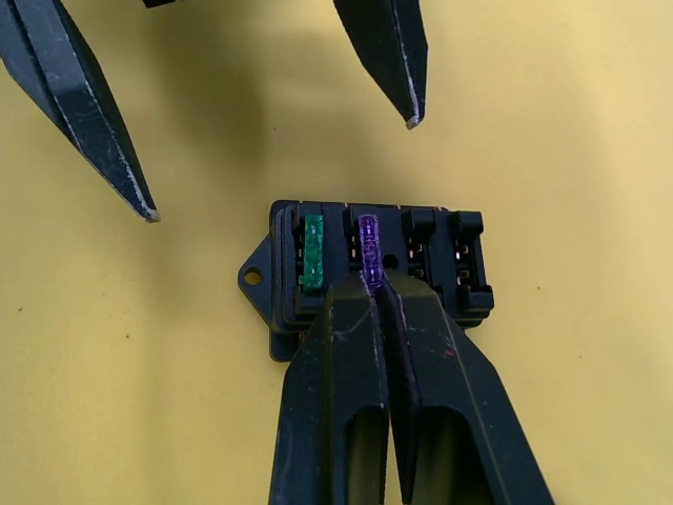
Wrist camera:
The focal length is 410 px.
When pixel 41,377 and pixel 198,163 are compared by distance to the camera, the closer is pixel 41,377.
Pixel 169,249 is at a depth of 5 in.
Out of pixel 419,305 and pixel 18,432, closest to the camera is pixel 419,305.
The distance from the camera to pixel 194,381 is 5 in.
